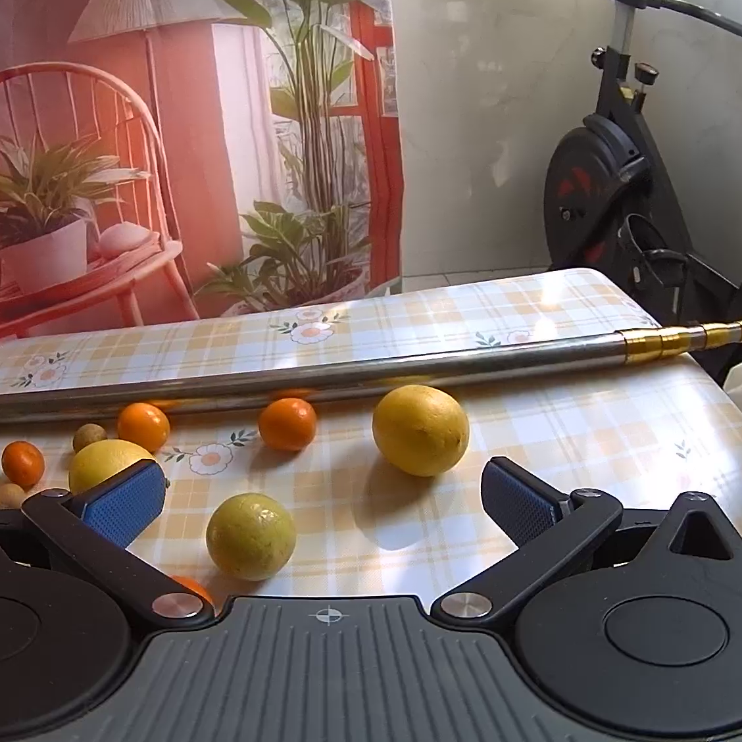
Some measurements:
How far apart, point to point, are the yellow lemon near (x=419, y=429) and the tangerine near (x=287, y=424)? Measure in inches.
Answer:
3.5 in
Give me the direct distance from the green-yellow lime near (x=250, y=535) to the table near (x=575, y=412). Measure in inches.
Answer:
9.6 in
In terms of distance to the camera, which is greater: the exercise bike or the tangerine?
Answer:
the exercise bike
Quick check: width of the tangerine? Measure in inches.
Answer:
1.6 in
Which one's further back, the yellow lemon or the green-yellow lime?
Answer:
the yellow lemon
Looking at the yellow lemon, how wide is it? Measure in inches.
Answer:
2.4 in
